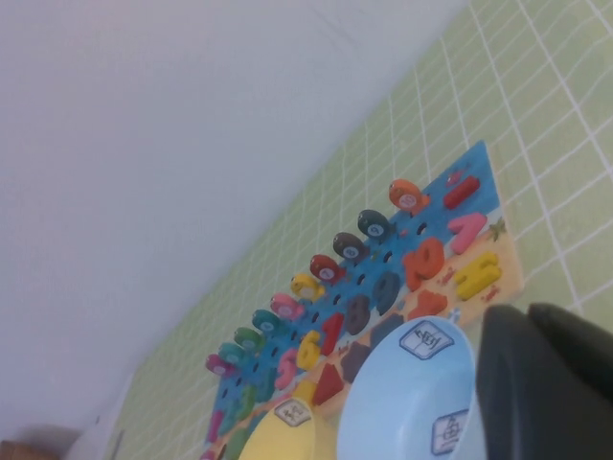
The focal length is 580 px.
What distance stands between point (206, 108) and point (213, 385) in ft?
1.281

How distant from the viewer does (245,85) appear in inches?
31.74

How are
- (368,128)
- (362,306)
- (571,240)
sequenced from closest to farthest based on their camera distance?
(571,240), (362,306), (368,128)

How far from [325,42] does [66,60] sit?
357 mm

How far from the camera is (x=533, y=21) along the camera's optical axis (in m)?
0.549

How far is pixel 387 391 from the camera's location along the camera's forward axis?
1.336 feet

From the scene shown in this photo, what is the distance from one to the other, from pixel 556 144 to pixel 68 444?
55.44 inches

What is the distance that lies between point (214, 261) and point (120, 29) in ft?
1.376

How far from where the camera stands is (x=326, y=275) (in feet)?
2.002

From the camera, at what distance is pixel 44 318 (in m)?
1.166

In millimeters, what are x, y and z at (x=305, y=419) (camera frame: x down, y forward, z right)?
(152, 482, 5)

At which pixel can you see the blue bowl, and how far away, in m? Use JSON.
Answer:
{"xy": [392, 402], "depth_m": 0.406}

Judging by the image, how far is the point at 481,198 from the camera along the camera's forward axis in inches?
18.30

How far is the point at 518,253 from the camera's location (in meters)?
0.404

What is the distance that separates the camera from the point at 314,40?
2.488 feet

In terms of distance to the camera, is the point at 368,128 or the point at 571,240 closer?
the point at 571,240

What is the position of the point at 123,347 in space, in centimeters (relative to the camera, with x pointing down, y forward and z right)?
(23.1, 121.0, -36.5)

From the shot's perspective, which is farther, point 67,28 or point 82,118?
point 82,118
